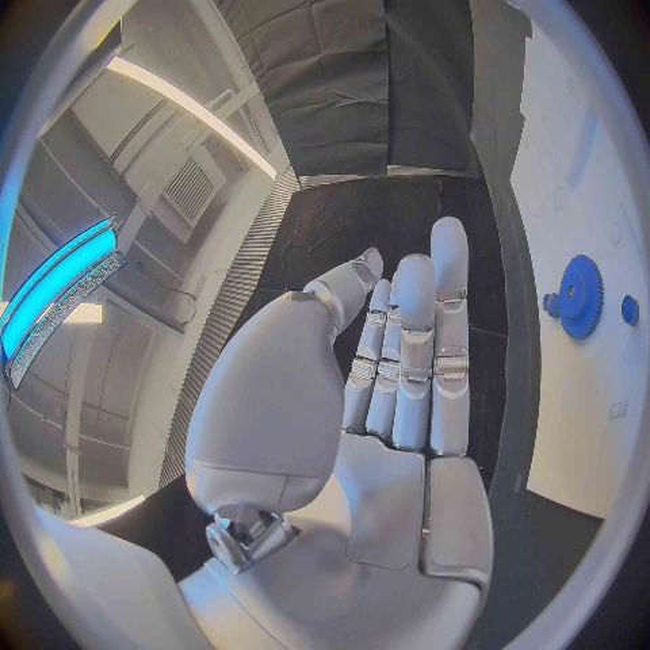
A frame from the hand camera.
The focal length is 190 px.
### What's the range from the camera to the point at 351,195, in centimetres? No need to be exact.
About 101 cm.

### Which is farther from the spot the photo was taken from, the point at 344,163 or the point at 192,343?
I think the point at 192,343.

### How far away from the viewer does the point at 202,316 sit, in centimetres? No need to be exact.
Its depth is about 136 cm.

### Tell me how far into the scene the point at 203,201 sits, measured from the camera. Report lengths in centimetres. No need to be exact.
139 cm from the camera.

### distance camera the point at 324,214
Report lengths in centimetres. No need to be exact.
Close to 105 cm.

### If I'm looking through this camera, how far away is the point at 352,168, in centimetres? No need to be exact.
It's roughly 98 cm from the lens.

